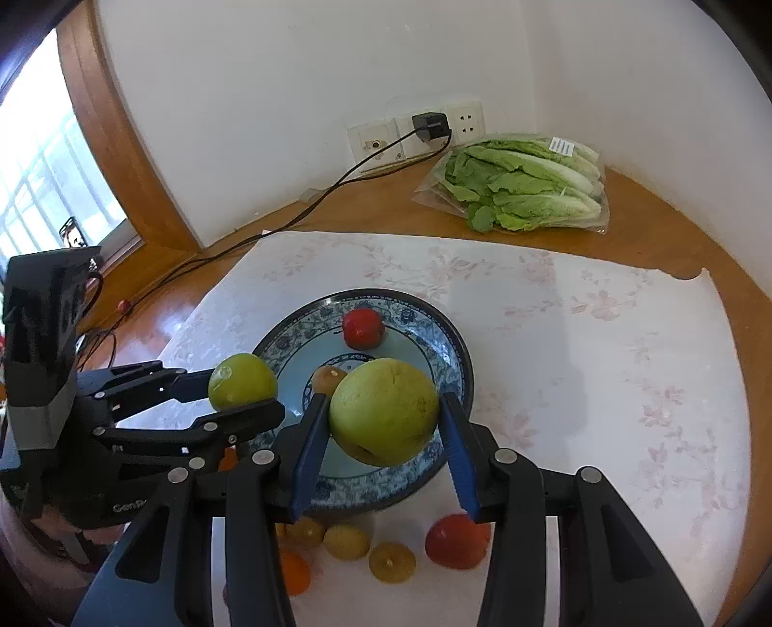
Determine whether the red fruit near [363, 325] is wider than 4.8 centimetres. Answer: no
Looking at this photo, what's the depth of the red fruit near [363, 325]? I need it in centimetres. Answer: 20.8 centimetres
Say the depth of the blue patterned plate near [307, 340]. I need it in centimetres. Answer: 24.3 centimetres
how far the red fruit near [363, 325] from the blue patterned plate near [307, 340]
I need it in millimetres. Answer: 63 millimetres
